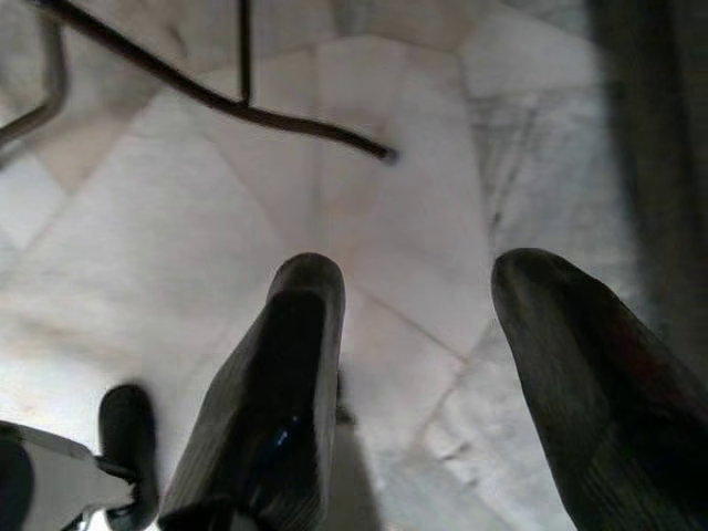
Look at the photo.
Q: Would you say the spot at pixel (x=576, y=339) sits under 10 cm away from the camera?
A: Yep
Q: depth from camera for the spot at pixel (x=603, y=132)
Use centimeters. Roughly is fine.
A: 75 cm
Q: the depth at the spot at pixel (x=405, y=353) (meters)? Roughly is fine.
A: 0.64 m
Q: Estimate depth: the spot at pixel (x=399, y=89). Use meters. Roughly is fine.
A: 0.74 m
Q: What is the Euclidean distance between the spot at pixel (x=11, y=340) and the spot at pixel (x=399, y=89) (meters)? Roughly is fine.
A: 0.70 m
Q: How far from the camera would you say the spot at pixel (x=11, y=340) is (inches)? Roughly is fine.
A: 25 in
